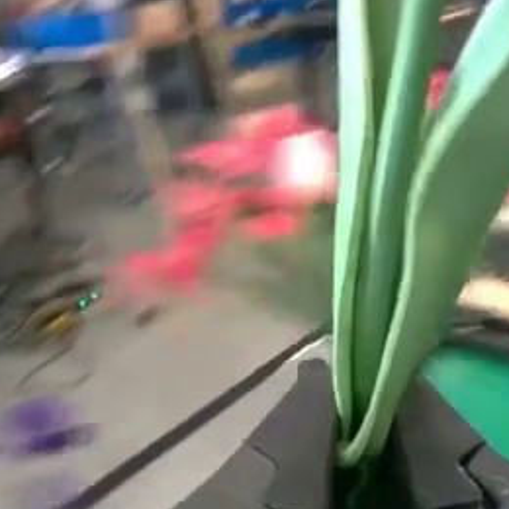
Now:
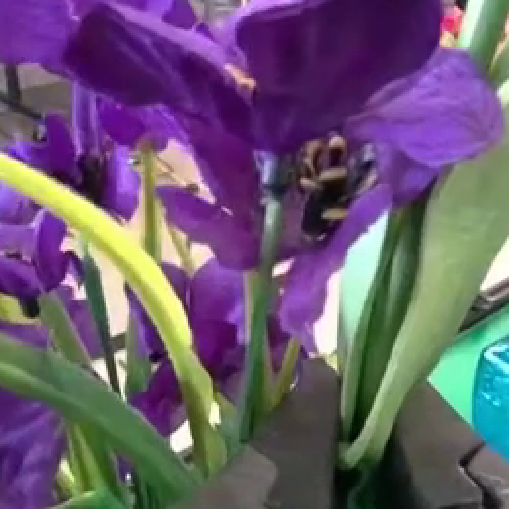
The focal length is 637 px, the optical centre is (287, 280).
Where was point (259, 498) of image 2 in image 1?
on the gripper
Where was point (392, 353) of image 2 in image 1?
moved
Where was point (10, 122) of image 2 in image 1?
out of view
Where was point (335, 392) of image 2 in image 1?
on the gripper
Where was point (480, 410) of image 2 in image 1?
hidden
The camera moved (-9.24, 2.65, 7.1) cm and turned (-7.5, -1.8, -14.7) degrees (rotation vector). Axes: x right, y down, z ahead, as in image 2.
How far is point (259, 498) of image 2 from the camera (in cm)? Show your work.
In image 1: it moves with the camera, so can't triangulate
Estimated depth ≈ 6.2 cm
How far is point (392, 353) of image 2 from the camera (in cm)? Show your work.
In image 1: it moved, so can't triangulate
Estimated depth ≈ 8.8 cm
